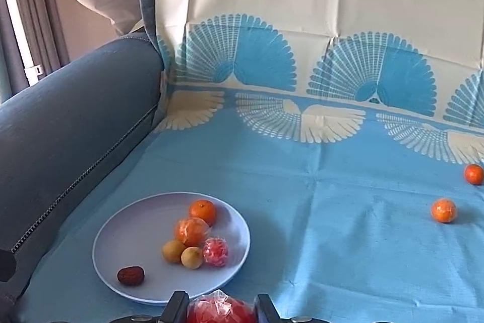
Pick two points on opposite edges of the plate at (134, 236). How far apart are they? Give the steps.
Real size: about 20.2 cm
Opposite edges: (94, 265), (248, 229)
Size in pixels = sqrt((248 - 94)^2 + (265 - 229)^2) = 158 px
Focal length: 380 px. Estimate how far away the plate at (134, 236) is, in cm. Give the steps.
Depth = focal length * real size / size in pixels = 380 * 20.2 / 158 = 48.6 cm
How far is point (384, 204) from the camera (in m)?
0.532
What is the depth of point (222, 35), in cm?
74.4
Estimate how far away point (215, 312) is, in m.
0.121
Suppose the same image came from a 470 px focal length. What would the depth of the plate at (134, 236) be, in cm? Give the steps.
Depth = focal length * real size / size in pixels = 470 * 20.2 / 158 = 60.1 cm
